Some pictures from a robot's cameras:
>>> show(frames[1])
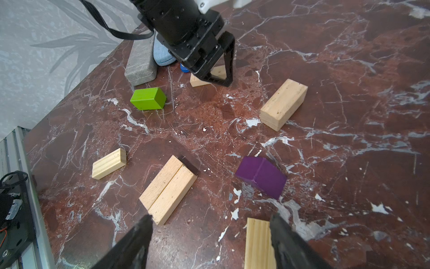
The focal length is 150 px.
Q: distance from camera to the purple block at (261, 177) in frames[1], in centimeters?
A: The distance between the lens and the purple block at (261, 177) in frames[1] is 17.2 centimeters.
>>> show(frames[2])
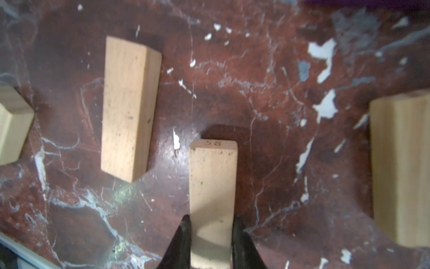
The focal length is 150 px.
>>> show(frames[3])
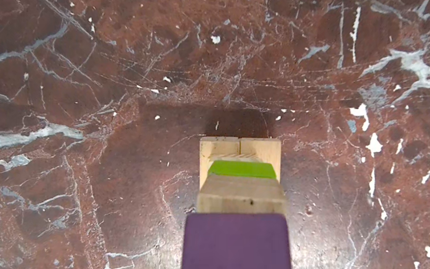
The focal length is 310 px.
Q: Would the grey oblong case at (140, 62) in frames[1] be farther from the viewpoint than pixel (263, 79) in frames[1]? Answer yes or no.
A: Yes.
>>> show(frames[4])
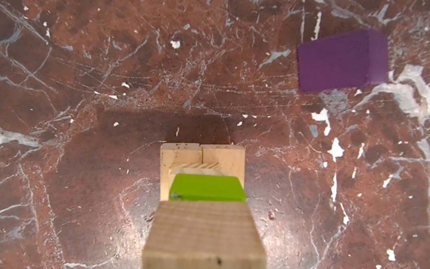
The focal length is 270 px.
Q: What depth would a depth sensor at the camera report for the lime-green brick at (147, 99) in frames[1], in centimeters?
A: The distance between the lens and the lime-green brick at (147, 99) in frames[1] is 29.1 centimeters.
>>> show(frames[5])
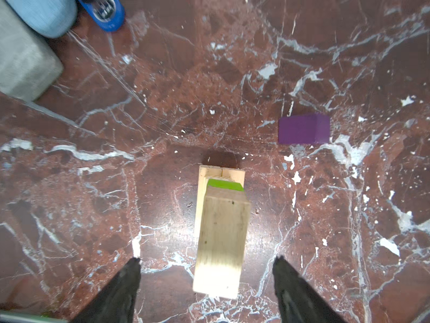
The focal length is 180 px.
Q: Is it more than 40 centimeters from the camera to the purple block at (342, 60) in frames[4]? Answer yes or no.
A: No.
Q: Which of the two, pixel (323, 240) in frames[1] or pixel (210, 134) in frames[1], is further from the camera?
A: Measured from the camera, the farther of pixel (323, 240) in frames[1] and pixel (210, 134) in frames[1] is pixel (210, 134) in frames[1].
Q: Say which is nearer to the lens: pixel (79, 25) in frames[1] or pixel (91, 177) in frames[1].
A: Between pixel (91, 177) in frames[1] and pixel (79, 25) in frames[1], the nearer to the camera turns out to be pixel (91, 177) in frames[1].
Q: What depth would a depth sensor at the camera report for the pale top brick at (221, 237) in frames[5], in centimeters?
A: The camera sees the pale top brick at (221, 237) in frames[5] at a depth of 11.4 centimeters.
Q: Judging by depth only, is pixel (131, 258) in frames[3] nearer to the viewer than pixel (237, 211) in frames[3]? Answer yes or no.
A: No.
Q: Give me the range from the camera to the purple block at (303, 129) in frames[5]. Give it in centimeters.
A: The distance from the camera to the purple block at (303, 129) in frames[5] is 20.2 centimeters.
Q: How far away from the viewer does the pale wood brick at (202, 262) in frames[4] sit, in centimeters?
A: The pale wood brick at (202, 262) in frames[4] is at a depth of 6.3 centimeters.
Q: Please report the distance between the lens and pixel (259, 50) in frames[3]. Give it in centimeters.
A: The estimated depth of pixel (259, 50) in frames[3] from the camera is 20.8 centimeters.
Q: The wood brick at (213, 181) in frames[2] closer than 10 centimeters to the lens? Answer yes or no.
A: Yes.
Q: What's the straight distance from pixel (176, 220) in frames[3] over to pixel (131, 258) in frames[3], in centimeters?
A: From pixel (176, 220) in frames[3] to pixel (131, 258) in frames[3] it is 4.5 centimeters.
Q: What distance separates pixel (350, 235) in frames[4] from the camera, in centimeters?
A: From the lens, pixel (350, 235) in frames[4] is about 19.9 centimeters away.
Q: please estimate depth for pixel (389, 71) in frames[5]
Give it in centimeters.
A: Along the camera's viewing axis, pixel (389, 71) in frames[5] is 21.6 centimeters out.
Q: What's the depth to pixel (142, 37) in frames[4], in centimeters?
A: The depth of pixel (142, 37) in frames[4] is 18.0 centimeters.
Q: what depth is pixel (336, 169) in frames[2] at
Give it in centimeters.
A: The distance between the lens and pixel (336, 169) in frames[2] is 7.9 centimeters.
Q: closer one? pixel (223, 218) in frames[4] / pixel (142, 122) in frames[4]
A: Looking at pixel (223, 218) in frames[4] and pixel (142, 122) in frames[4], the camera sits closer to pixel (223, 218) in frames[4].
